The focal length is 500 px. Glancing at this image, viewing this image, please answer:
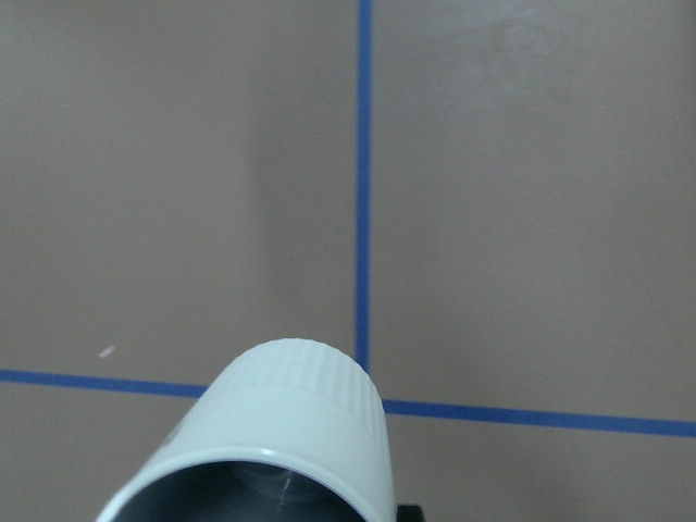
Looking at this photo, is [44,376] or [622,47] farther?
[44,376]

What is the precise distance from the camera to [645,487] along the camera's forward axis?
0.331 metres

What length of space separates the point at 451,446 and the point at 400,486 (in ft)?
0.155

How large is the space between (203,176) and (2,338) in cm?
22.1

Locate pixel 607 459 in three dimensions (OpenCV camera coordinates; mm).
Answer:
(172, 133, 334)

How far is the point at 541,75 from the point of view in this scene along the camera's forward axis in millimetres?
332

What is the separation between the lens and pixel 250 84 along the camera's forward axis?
1.205ft

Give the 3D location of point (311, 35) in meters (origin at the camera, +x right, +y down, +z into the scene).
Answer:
(-0.027, -0.160, 0.358)

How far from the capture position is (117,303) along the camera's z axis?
394 millimetres

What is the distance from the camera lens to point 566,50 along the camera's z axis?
1.078ft

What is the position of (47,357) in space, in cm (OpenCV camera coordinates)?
(-24.5, 7.9, 40.7)

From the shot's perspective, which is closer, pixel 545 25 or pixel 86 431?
pixel 545 25

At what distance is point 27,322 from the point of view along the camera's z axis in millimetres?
409

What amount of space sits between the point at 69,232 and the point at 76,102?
0.102 metres

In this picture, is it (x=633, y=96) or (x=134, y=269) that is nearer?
(x=633, y=96)

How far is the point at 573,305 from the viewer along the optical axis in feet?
1.097

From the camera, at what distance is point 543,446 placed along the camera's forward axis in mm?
341

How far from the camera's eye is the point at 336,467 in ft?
0.363

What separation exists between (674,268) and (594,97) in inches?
4.80

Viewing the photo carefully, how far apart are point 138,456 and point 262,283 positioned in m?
0.172

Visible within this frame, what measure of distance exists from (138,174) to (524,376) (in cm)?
32.0
